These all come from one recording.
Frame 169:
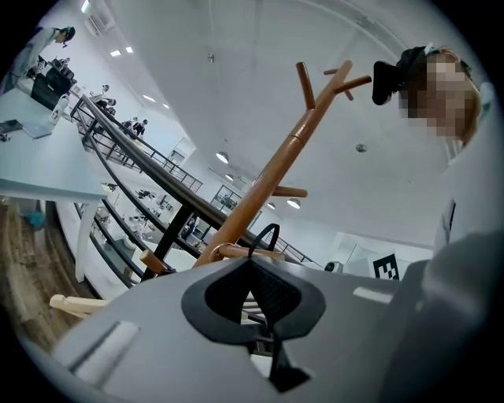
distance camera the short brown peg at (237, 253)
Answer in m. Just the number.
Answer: 0.14
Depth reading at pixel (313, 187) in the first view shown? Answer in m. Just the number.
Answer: 3.92
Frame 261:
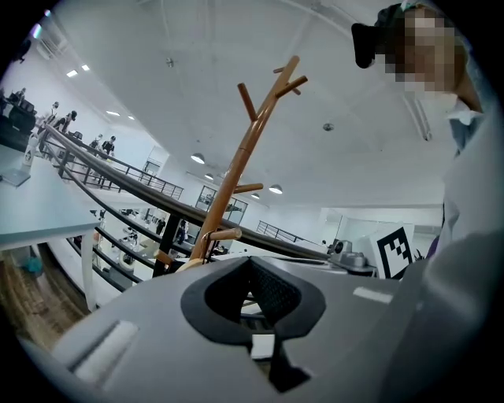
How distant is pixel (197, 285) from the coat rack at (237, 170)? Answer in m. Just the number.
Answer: 0.22
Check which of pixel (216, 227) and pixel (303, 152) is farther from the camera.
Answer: pixel (303, 152)
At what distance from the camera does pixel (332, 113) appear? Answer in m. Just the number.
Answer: 1.78
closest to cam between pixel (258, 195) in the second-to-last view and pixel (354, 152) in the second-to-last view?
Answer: pixel (258, 195) in the second-to-last view
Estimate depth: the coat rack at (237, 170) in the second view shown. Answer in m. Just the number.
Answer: 0.24
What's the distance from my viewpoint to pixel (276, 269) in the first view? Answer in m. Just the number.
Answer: 0.08
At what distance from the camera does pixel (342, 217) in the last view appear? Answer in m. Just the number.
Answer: 3.92
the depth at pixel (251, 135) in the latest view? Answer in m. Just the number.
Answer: 0.24
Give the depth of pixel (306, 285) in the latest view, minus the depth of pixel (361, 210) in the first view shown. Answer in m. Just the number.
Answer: -2.81
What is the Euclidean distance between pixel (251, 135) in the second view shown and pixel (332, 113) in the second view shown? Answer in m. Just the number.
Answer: 2.75
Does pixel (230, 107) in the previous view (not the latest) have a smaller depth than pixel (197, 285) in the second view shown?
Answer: Nope.
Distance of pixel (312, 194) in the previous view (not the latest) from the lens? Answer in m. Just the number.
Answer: 4.23
